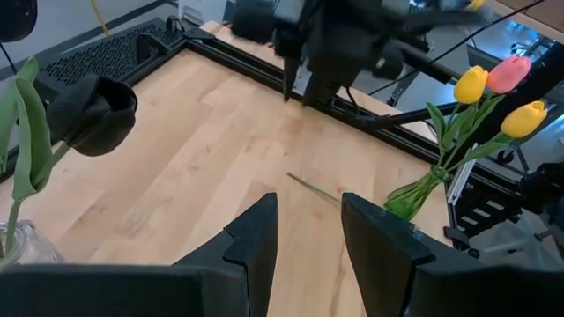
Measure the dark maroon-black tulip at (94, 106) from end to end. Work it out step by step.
True span: about 3.8 cm
Edges: (73, 147), (110, 79)
Span in the image = sqrt((110 - 73)^2 + (147 - 79)^2) = 77 px
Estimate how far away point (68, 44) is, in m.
1.79
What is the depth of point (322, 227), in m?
0.51
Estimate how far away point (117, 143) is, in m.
0.14
